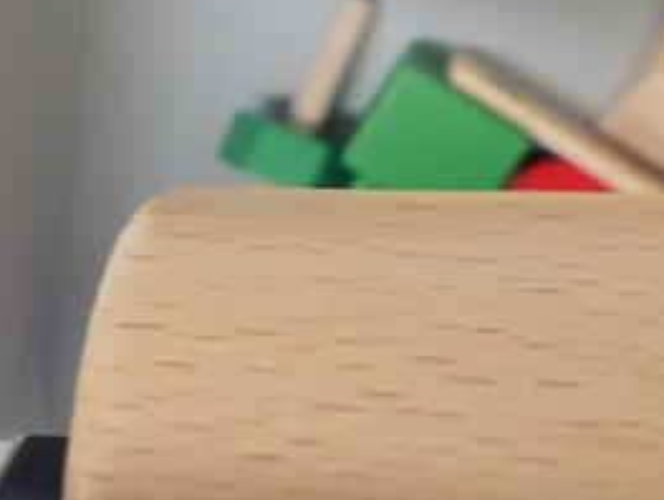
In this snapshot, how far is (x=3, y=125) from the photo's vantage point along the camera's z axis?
32.9 cm

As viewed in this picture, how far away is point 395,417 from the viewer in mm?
92

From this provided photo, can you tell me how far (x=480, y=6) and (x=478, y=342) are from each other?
0.901 feet

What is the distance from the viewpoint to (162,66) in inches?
14.64

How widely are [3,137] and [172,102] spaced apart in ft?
0.193

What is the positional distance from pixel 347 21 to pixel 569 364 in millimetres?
269

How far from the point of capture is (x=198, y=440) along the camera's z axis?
0.093 metres

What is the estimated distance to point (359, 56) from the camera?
0.365 metres

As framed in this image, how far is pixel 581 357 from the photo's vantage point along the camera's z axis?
3.66 inches

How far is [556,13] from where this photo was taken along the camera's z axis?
355 millimetres

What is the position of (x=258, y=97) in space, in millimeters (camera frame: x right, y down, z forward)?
(-21, -44, 373)

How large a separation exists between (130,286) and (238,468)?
0.057 feet

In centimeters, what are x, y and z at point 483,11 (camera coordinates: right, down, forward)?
(4.3, -6.8, 35.7)

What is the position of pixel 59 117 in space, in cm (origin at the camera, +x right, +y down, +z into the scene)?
(-7.5, -3.7, 36.4)

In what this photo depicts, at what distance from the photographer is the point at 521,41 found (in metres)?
0.359

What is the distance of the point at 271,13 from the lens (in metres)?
0.363

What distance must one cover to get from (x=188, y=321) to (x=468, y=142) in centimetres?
25.0

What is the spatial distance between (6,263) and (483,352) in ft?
0.900
